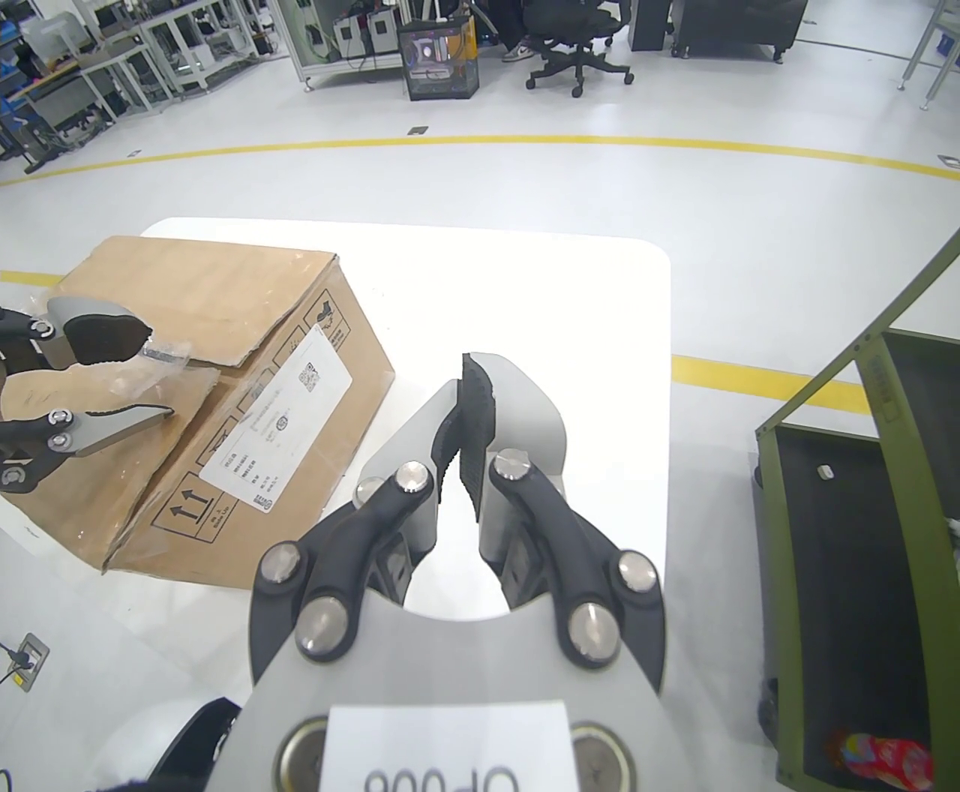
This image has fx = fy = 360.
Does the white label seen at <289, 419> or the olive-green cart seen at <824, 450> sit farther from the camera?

the olive-green cart

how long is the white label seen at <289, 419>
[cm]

12.8 cm

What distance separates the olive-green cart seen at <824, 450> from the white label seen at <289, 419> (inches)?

40.5 in

